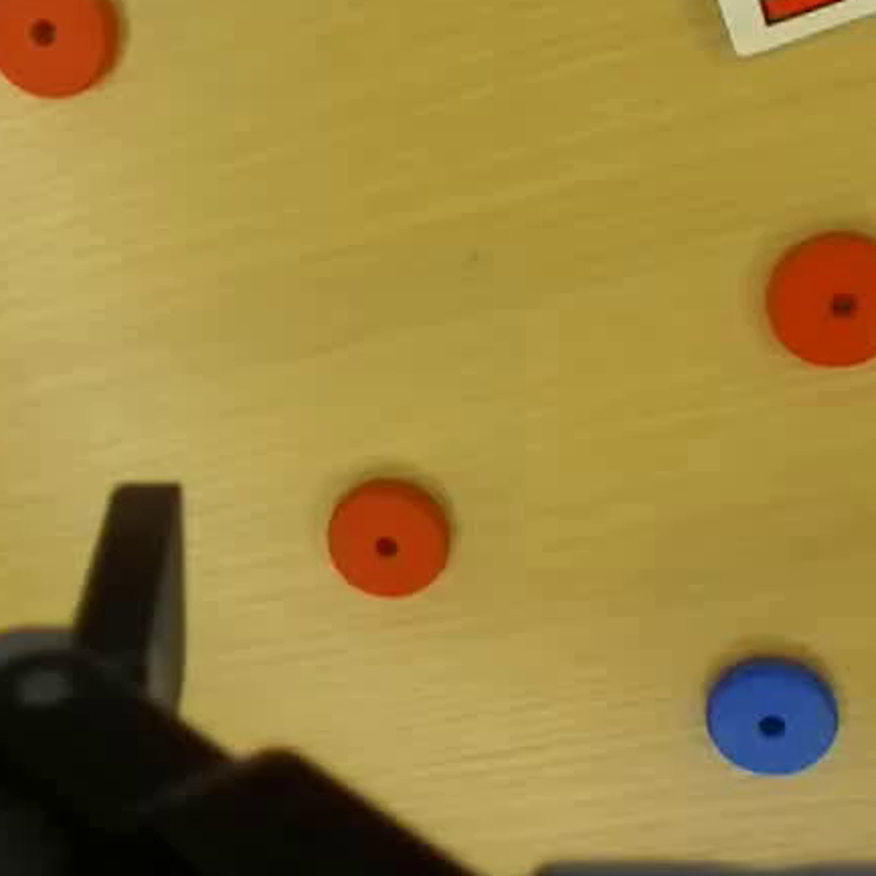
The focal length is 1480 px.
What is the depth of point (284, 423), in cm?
45.5
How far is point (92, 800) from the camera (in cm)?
10.1
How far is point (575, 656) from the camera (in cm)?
46.5
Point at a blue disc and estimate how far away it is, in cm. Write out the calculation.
Position in the image: (771, 707)
Opposite edges: (707, 716), (836, 716)
Size in the image = 836 - 707 = 129 px
Physical size ≈ 3.8 cm
Distance = focal length · physical size / size in the image = 1480 · 3.8 / 129 = 43.6 cm
